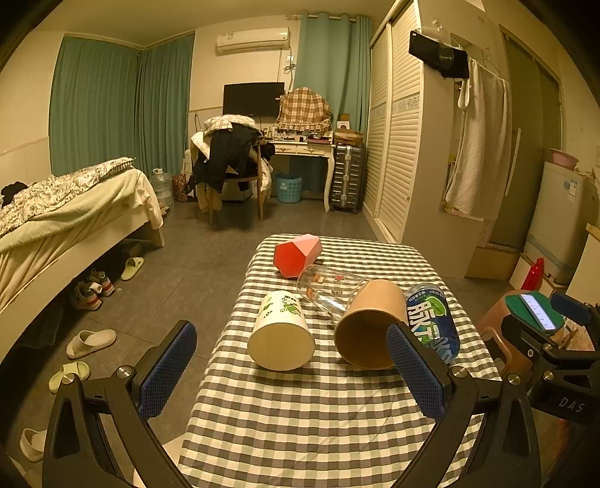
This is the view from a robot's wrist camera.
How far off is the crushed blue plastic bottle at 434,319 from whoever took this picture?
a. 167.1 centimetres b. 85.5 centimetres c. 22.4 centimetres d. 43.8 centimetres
c

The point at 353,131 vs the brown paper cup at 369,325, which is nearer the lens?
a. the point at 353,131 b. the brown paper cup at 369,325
b

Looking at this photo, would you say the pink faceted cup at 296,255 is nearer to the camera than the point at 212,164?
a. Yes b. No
a

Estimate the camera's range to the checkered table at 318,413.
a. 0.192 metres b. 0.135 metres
a

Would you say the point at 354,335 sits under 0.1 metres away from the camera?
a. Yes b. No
b

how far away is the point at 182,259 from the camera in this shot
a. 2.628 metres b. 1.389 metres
b

